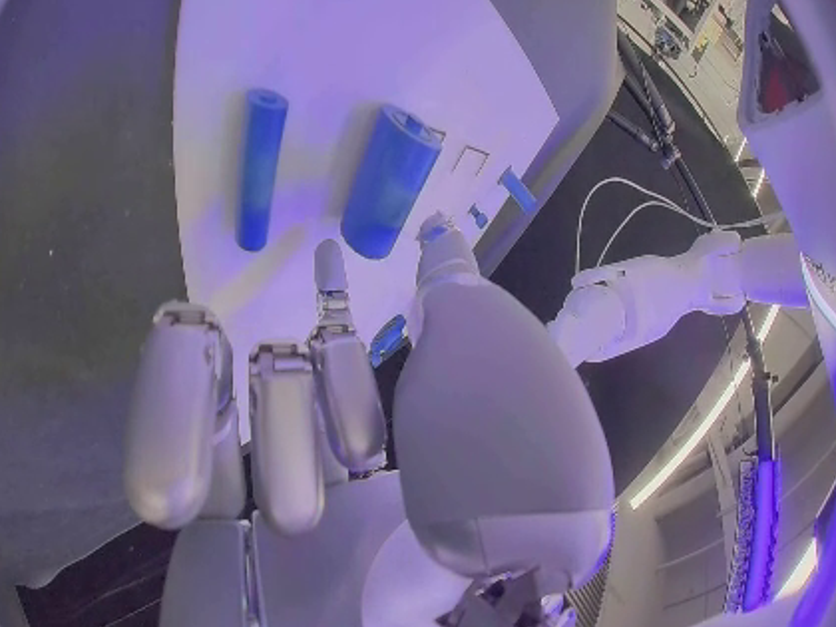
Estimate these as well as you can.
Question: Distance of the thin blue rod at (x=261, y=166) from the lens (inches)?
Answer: 3.1 in

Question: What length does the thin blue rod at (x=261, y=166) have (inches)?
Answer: 2.0 in

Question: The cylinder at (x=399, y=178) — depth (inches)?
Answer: 4.4 in

